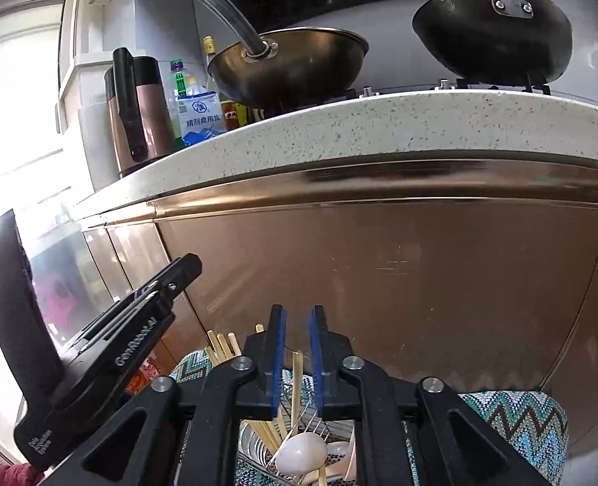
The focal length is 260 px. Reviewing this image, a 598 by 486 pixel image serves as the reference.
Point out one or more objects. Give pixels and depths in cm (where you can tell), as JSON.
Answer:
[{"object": "zigzag-patterned cloth", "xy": [514, 417]}, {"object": "white ceramic spoon", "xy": [301, 452], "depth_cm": 14.1}, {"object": "bronze wok", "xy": [291, 68], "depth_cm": 36.7}, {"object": "black wok", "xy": [493, 35]}, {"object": "copper kettle", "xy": [139, 115], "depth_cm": 37.5}, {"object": "wire utensil rack", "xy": [312, 425]}]

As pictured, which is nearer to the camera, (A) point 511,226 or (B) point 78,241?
(A) point 511,226

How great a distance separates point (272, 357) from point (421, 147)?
0.166 m

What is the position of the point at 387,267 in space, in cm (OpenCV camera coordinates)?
(8.1, 2.3, 22.7)

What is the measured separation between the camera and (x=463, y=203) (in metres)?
0.171

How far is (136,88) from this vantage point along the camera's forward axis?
0.362 meters

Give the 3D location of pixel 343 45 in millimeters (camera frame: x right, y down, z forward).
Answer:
(76, -339, 346)

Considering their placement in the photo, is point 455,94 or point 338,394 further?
point 455,94

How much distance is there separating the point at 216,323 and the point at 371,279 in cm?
29.0

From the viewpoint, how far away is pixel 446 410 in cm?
5.2

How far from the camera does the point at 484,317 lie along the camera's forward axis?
20.0 centimetres

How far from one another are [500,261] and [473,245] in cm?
3.3

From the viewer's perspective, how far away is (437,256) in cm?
20.0

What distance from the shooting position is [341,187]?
21.2cm

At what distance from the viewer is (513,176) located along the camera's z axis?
0.464 feet

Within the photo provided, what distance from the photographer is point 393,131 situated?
16.6 cm

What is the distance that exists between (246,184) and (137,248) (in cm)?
32.3

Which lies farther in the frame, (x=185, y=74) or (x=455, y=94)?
(x=185, y=74)
